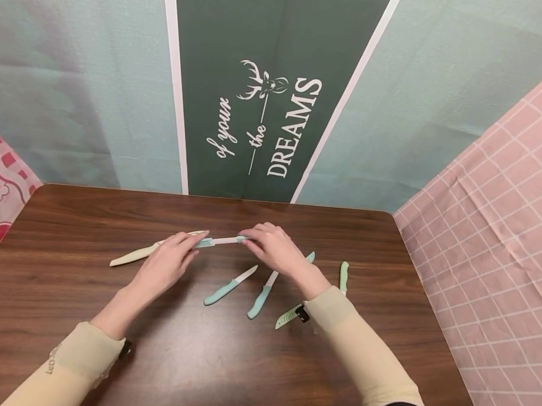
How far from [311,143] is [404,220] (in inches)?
17.31

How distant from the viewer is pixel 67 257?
57.5 cm

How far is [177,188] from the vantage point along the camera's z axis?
72.0 centimetres

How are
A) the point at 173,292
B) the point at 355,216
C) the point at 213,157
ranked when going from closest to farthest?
the point at 173,292 < the point at 213,157 < the point at 355,216

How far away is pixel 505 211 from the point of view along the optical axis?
552 millimetres

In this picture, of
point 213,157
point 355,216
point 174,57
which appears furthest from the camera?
point 355,216

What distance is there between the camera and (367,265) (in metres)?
0.719

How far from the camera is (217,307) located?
576 mm

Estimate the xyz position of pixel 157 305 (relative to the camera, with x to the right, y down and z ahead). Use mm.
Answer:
(-236, 236, 560)

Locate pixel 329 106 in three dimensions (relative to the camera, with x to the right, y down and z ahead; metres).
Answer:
(0.116, -0.213, 0.538)

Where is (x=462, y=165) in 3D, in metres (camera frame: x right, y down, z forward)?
(0.458, -0.099, 0.651)

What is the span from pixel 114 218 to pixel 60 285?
188 mm

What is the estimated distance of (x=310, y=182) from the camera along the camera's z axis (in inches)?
28.97

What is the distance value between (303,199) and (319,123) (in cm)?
28.5

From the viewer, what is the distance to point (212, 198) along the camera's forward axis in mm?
772

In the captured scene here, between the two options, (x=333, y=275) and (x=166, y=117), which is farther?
(x=333, y=275)

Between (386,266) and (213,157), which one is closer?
(213,157)

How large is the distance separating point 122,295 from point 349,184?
23.61 inches

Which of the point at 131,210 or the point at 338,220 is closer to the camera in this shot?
the point at 131,210

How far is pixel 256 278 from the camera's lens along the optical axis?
2.058ft

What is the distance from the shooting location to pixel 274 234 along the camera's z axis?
1.617 ft

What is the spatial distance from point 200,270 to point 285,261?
0.808 ft

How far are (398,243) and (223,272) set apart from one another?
1.707ft
